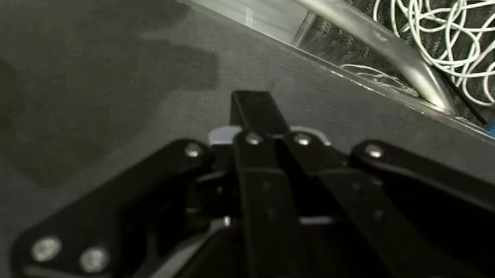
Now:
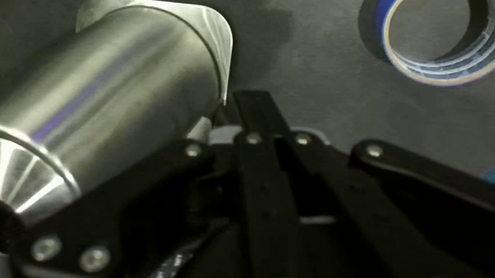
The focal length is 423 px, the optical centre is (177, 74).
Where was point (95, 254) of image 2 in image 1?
on the gripper
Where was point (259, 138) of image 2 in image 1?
on the gripper
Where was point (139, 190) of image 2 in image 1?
on the gripper
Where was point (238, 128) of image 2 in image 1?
on the gripper
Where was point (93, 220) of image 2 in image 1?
on the gripper
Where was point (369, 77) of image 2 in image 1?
out of view
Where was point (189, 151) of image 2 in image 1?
on the gripper
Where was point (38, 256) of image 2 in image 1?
on the gripper
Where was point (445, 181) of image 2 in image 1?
on the gripper
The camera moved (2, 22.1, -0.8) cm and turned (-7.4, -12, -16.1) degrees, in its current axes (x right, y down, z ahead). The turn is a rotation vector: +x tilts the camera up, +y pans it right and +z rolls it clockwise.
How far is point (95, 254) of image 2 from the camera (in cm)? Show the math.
Same point in image 1: it moves with the camera, so can't triangulate
Depth ≈ 8.5 cm
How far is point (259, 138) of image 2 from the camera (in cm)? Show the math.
Same point in image 1: it moves with the camera, so can't triangulate
Depth ≈ 12.6 cm
